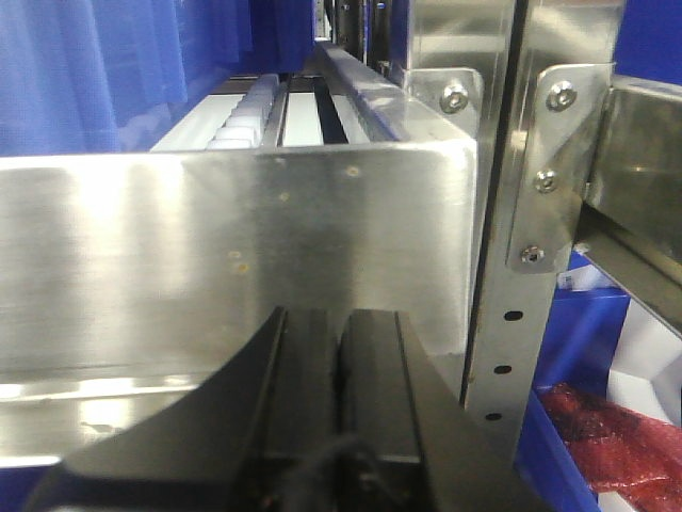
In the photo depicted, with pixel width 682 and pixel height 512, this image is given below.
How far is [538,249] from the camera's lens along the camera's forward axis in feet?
1.026

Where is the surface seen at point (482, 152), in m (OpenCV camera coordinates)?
(0.086, -0.045, 0.295)

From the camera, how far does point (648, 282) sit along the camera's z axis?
0.891 feet

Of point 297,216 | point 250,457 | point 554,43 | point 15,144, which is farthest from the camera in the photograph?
point 554,43

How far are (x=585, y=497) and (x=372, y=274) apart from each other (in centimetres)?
60.2

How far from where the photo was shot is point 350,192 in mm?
143

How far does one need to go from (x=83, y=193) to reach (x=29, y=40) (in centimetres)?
5.7

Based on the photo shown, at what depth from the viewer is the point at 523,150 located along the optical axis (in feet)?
0.945

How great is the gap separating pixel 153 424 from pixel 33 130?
0.451 ft

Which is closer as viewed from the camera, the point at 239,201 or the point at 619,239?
the point at 239,201

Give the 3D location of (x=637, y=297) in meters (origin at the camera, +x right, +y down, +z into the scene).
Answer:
(0.164, 0.034, 0.281)

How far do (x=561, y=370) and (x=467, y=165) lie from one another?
2.957 feet

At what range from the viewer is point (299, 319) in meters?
0.111

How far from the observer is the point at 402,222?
144mm

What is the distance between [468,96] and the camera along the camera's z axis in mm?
263

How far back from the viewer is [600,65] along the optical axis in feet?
0.861

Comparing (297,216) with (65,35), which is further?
(65,35)

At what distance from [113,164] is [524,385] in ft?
1.077

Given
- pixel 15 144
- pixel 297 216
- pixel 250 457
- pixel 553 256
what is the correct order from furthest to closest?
pixel 553 256 → pixel 15 144 → pixel 297 216 → pixel 250 457

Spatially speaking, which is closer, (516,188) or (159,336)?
(159,336)

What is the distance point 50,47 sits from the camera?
17.0 cm

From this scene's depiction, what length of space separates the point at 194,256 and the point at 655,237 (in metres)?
0.224

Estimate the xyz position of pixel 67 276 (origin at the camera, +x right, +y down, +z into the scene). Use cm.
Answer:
(-7.4, 1.2, 15.0)
